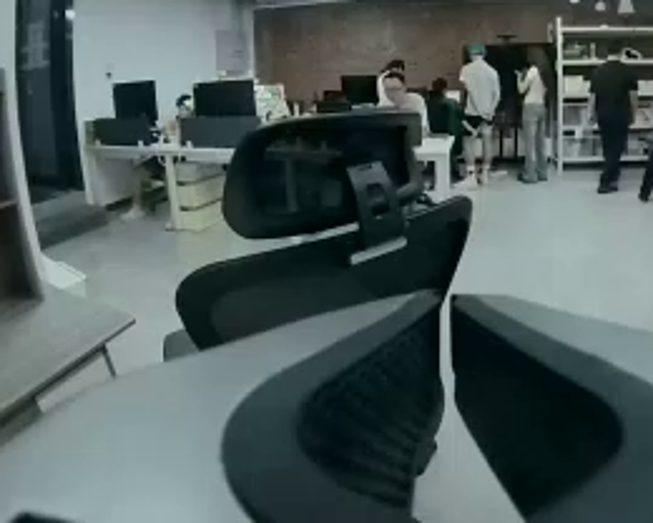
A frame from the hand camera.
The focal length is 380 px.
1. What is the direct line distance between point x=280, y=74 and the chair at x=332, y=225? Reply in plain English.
Roughly 5.51 m in a straight line.
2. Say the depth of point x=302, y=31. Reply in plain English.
4.95 m, roughly.
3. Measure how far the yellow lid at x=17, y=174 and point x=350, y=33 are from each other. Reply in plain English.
I can't spot any yellow lid.
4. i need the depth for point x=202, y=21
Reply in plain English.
Roughly 4.85 m.
